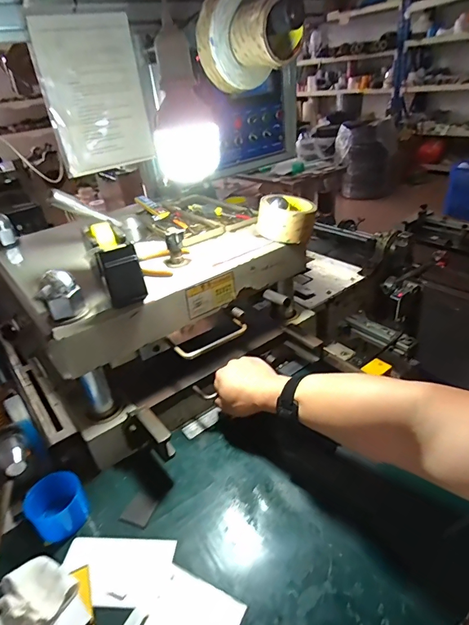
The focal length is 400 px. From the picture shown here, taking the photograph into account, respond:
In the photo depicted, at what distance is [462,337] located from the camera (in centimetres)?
147.3

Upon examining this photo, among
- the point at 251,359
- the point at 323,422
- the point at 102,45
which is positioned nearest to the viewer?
the point at 323,422

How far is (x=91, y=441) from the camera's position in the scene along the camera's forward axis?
0.551m

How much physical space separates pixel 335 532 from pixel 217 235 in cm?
47.4

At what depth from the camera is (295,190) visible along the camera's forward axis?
277.4cm

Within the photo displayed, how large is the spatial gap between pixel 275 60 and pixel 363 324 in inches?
19.87

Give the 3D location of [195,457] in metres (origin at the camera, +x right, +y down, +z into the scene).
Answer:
(-0.057, 0.210, 0.583)

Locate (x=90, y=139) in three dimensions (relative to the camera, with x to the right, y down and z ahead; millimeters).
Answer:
(-321, -386, 899)

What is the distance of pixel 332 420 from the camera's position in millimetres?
435

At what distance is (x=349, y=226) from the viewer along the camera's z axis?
40.73 inches

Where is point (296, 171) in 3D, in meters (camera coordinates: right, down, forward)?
(0.414, -0.947, 2.704)

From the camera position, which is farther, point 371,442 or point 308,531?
point 308,531

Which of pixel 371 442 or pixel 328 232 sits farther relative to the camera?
pixel 328 232

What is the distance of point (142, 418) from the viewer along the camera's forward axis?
0.550m

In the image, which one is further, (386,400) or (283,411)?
(283,411)

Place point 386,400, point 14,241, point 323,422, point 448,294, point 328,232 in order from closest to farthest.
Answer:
point 386,400
point 323,422
point 14,241
point 328,232
point 448,294

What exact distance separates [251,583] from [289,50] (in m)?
0.723

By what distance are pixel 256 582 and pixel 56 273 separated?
417 millimetres

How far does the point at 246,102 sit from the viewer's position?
1093 millimetres

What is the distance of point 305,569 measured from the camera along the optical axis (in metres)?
0.440

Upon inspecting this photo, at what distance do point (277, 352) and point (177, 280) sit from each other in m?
0.282

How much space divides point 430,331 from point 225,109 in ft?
3.514

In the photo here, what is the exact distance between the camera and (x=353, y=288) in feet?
2.754
